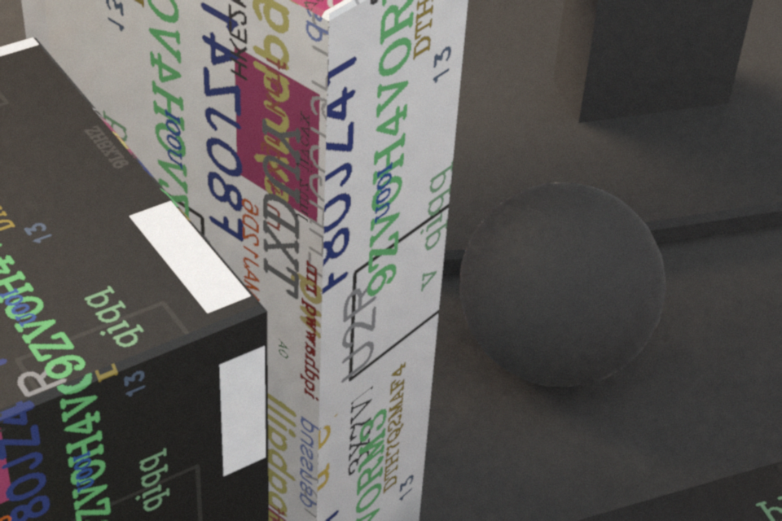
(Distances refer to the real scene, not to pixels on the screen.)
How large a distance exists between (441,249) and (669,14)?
194 mm

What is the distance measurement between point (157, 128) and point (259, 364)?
132 mm

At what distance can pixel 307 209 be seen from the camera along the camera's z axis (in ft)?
0.98

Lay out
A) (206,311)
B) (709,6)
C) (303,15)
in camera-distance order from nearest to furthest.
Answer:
(206,311), (303,15), (709,6)

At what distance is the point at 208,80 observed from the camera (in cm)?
29.9

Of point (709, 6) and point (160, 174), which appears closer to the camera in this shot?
point (160, 174)

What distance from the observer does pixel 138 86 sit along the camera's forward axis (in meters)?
0.32

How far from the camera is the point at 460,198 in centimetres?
48.7

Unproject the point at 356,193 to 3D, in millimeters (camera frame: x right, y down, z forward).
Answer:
(-7, -13, 300)

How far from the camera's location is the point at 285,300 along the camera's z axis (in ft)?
1.05

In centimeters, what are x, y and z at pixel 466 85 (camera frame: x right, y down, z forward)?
(2.6, -6.0, 53.3)

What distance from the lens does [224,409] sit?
0.654ft

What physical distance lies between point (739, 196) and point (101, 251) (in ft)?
1.09

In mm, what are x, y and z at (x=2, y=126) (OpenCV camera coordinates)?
(-54, -19, 217)

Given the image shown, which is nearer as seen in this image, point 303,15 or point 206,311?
point 206,311

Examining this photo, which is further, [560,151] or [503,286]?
[560,151]

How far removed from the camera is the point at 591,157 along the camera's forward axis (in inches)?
19.92

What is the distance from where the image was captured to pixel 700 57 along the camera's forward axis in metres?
0.52

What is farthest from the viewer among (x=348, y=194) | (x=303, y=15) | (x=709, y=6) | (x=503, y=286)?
(x=709, y=6)

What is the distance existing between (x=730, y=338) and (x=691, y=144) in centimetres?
8.1

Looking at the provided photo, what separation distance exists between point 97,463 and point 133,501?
0.035ft

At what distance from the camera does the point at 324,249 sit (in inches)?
11.85

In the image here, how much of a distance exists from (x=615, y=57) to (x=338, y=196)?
231 mm
